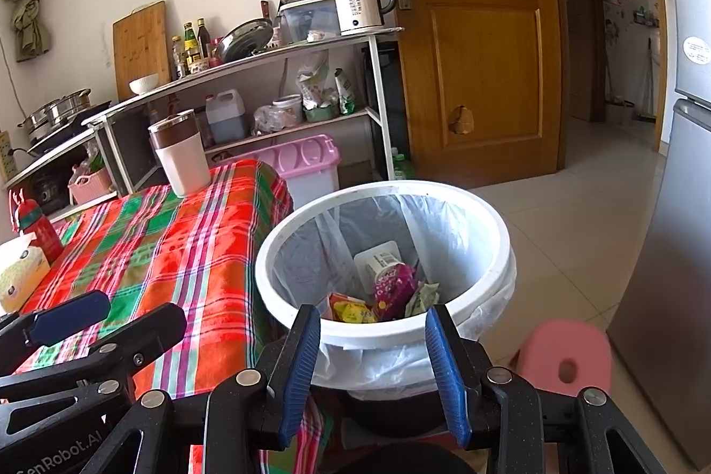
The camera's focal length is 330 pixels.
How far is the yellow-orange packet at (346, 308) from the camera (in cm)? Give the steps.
Real size: about 5.0 cm
Opposite edges: (328, 305), (374, 313)
Size in the image = sqrt((374 - 328)^2 + (313 - 305)^2) = 47 px
Depth = focal length * real size / size in the image = 330 * 5.0 / 47 = 35.1 cm
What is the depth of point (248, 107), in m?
1.329
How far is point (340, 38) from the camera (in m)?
0.929
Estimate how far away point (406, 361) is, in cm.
22.3
